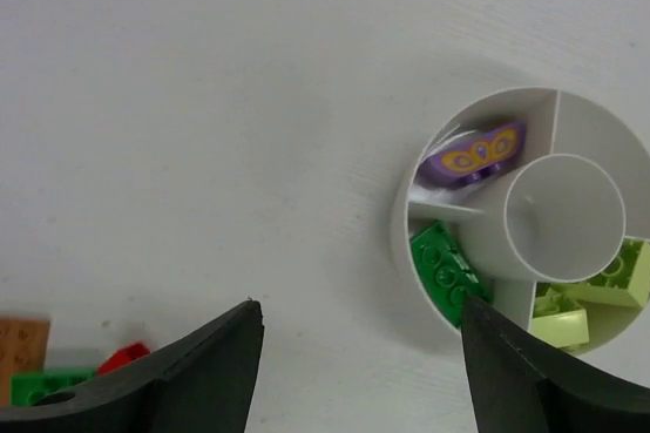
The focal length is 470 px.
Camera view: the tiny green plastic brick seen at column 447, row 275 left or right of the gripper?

right

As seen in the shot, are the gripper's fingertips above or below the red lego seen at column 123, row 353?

above

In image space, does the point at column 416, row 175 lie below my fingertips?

no

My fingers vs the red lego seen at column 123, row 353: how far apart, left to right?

left: 5.9 in

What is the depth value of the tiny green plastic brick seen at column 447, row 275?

11.4 in

